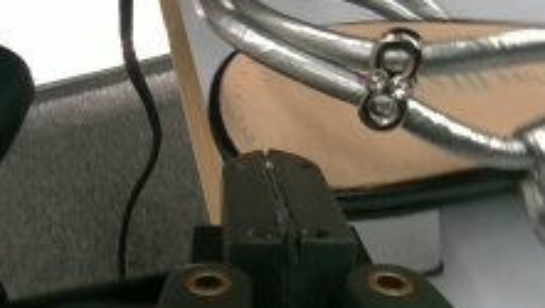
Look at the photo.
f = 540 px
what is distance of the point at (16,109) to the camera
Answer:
The camera is 23.7 cm from the point at (16,109).
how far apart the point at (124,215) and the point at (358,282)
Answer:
About 94.6 cm apart.
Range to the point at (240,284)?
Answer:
Somewhere near 7.0 cm.
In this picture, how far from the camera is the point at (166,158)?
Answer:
Around 103.2 cm.
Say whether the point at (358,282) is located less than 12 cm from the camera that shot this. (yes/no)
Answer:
yes
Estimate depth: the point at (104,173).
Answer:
Around 103.0 cm.
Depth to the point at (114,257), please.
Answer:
The depth is 92.2 cm.
